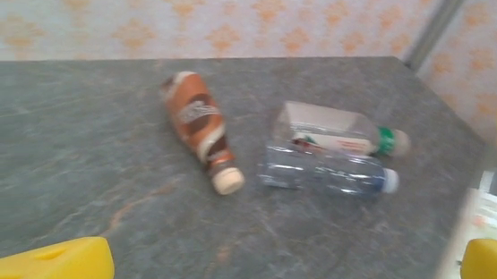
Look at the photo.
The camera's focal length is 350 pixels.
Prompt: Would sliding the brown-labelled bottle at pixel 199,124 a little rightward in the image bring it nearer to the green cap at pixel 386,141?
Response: yes

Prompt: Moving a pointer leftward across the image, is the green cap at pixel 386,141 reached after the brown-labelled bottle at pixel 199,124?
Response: no

